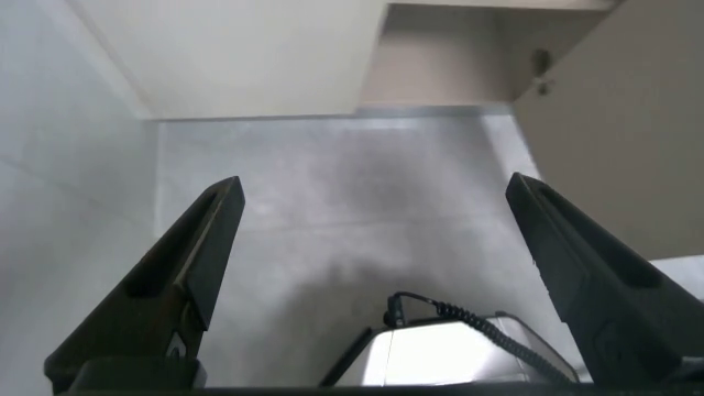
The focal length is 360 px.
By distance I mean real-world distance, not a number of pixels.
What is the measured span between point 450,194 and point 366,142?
250mm

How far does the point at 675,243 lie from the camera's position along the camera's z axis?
563mm

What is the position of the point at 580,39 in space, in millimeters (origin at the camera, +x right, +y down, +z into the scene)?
(418, -301, 638)

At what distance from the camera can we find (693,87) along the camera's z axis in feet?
1.60

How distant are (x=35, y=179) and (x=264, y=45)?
352 mm

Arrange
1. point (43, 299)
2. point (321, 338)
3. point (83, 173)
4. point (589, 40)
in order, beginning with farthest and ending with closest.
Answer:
point (321, 338), point (589, 40), point (83, 173), point (43, 299)

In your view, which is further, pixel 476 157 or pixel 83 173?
pixel 476 157

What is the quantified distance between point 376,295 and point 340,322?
0.10m

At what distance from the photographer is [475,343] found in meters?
0.55

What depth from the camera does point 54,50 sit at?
45.9 centimetres

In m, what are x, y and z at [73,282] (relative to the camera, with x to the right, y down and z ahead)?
(-0.391, 0.111, 0.487)

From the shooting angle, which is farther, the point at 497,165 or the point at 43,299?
the point at 497,165

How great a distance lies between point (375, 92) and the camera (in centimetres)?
79.1

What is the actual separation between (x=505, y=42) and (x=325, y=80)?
0.52 metres

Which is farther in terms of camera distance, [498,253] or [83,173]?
[498,253]

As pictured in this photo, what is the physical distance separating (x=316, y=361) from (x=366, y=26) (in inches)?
25.57

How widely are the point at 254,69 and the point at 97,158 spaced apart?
0.953 feet

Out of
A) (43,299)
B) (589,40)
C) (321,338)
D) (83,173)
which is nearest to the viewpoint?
(43,299)

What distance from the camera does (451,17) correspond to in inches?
34.73

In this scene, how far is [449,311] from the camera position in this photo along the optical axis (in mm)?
574

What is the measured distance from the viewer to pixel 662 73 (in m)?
0.52

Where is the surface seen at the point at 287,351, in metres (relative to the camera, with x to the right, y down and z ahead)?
(-0.137, 0.316, 0.748)

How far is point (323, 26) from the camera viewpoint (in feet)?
1.69
